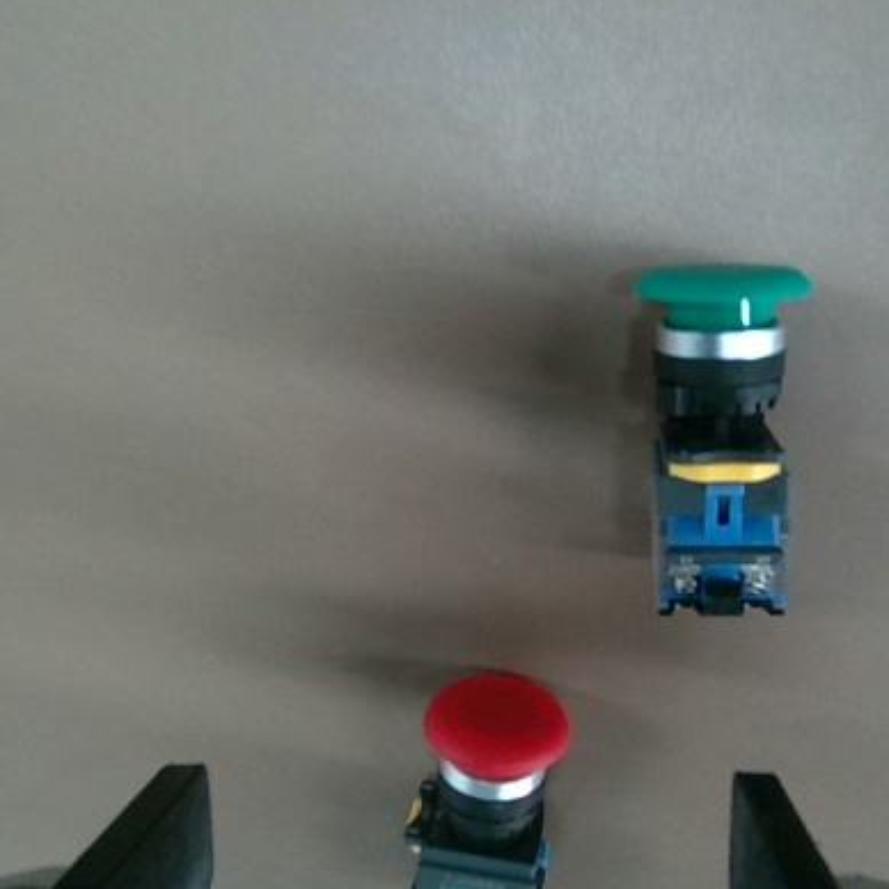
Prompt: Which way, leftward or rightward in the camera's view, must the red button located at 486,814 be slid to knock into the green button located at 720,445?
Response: Rightward.

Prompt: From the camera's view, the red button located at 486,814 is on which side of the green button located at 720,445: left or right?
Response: Left.

